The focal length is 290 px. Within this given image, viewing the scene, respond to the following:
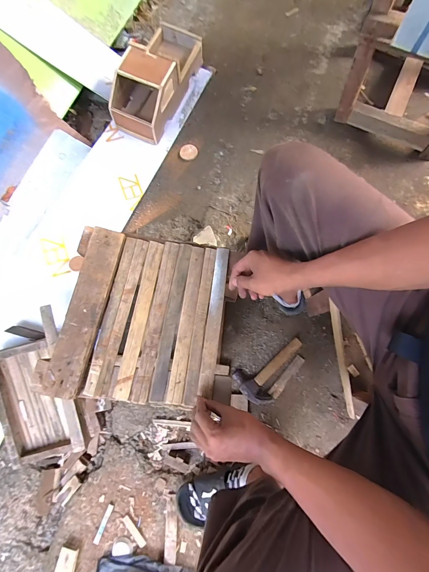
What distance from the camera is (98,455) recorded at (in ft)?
2.762

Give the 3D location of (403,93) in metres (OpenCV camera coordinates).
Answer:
(0.636, -0.646, 0.933)

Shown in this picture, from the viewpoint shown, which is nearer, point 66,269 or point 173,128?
point 66,269

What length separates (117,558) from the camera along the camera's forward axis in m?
0.747

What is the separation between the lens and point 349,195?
40.5 cm

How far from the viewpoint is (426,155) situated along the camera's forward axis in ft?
2.934

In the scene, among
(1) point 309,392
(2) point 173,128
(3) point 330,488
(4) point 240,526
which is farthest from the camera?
(2) point 173,128

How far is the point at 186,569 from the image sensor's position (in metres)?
0.736

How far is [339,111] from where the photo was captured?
37.00 inches

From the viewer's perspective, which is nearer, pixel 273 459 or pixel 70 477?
pixel 273 459

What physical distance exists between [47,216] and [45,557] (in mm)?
953

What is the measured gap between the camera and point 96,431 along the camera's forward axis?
32.64 inches

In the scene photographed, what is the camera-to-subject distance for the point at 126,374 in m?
0.529

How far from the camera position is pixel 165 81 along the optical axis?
2.906 ft

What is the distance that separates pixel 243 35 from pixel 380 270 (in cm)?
115.6

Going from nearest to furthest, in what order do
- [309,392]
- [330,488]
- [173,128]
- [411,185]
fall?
[330,488] → [309,392] → [411,185] → [173,128]

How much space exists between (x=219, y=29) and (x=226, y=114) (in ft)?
1.282

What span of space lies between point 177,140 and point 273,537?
1.075m

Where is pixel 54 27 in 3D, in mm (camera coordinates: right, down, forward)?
(-509, -825, 905)

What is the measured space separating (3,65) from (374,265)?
113.9 centimetres

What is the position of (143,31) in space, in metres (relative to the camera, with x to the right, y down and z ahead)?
(-0.281, -1.008, 1.115)

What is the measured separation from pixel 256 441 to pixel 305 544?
0.123 meters

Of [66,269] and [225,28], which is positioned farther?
[225,28]
